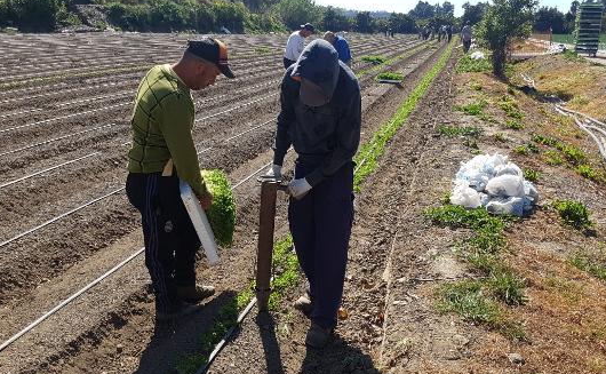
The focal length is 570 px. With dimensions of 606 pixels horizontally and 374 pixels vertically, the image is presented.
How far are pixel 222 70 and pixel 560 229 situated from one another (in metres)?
4.21

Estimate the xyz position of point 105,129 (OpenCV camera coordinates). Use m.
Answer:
(-3.64, -1.06, 10.50)

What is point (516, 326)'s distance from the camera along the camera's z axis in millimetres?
3905

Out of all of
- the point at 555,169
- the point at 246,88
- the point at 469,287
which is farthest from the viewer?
the point at 246,88

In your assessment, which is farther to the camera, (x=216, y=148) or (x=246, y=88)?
(x=246, y=88)

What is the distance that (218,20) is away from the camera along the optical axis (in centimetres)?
5637

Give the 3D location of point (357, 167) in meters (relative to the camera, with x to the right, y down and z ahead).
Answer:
(0.86, -0.31, 9.03)

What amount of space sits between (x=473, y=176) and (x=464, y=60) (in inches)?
943

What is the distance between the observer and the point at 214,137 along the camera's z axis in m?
10.6

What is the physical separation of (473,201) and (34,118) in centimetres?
862

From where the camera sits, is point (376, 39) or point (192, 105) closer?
point (192, 105)

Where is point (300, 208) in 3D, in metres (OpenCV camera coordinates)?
(-0.02, 0.15, 3.85)

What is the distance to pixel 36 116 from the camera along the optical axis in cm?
1116

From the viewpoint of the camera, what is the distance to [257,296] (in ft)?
14.6

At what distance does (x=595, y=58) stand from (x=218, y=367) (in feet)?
92.1

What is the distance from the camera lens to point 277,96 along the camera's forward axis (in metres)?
15.9

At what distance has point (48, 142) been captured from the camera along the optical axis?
30.6ft

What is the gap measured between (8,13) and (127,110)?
30284mm

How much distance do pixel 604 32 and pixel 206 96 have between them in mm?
68377

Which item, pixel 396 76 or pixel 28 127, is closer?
pixel 28 127

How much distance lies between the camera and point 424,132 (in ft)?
39.2

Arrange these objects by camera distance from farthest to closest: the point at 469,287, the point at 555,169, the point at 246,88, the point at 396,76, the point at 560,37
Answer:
the point at 560,37 → the point at 396,76 → the point at 246,88 → the point at 555,169 → the point at 469,287

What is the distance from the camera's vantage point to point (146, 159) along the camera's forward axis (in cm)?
378
